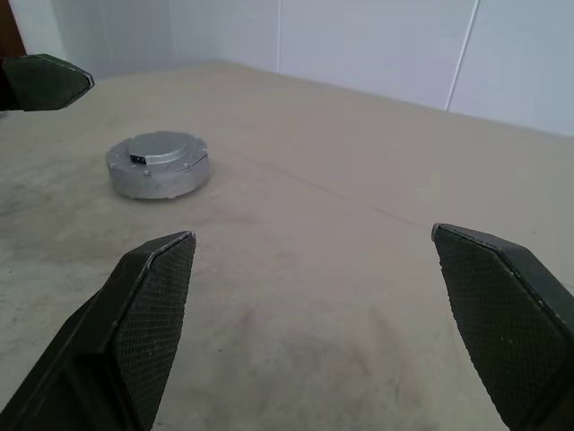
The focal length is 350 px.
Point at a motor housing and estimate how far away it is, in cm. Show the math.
Pixel: (158, 166)
Opposite edges: (109, 174), (207, 158)
Apparent size = sqrt((207 - 109)^2 + (174 - 158)^2) = 99 px
Real size ≈ 8.5 cm
Depth = focal length * real size / apparent size = 350 * 8.5 / 99 = 30.1 cm
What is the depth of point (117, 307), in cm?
6.3
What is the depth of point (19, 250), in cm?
25.3
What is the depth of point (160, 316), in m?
0.08
